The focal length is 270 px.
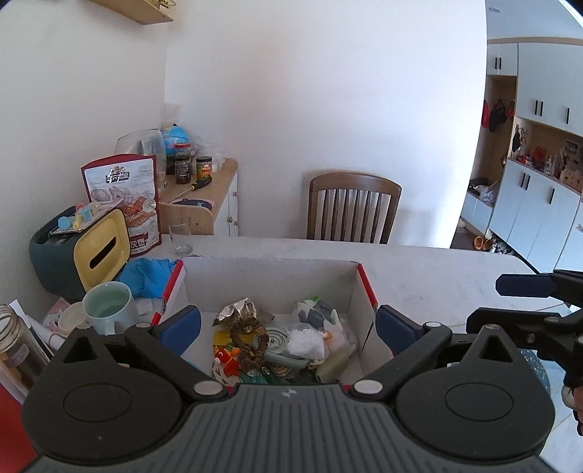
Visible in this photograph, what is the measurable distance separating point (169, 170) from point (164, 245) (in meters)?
0.570

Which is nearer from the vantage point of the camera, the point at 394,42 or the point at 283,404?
the point at 283,404

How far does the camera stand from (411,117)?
3.713 feet

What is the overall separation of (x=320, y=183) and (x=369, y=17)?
850 millimetres

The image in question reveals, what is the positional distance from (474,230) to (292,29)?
109.11 inches

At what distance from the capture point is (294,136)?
1.163 meters

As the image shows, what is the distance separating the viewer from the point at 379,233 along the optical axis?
1.335 m

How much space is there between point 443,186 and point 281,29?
1.153 metres

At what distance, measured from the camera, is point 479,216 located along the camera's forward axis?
8.162 ft

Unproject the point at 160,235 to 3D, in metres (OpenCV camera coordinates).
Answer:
(-0.308, -0.016, 0.607)

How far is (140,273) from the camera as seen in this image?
45.4cm

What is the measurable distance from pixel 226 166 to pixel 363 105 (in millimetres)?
687

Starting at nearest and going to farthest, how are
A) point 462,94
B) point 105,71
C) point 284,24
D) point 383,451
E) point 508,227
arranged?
1. point 383,451
2. point 105,71
3. point 284,24
4. point 462,94
5. point 508,227

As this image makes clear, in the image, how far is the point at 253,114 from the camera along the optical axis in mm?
1103

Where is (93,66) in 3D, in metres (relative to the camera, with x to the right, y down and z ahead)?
(-0.525, -0.475, 0.474)

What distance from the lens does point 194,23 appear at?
0.854 metres

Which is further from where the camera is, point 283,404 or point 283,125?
point 283,125

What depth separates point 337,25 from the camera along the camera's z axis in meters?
0.909

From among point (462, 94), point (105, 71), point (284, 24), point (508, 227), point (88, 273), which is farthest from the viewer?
point (508, 227)

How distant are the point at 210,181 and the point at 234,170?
0.660ft

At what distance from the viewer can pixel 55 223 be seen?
0.371m

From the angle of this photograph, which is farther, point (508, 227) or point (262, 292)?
point (508, 227)

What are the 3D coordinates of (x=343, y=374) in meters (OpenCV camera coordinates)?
(0.076, 0.186, 0.346)
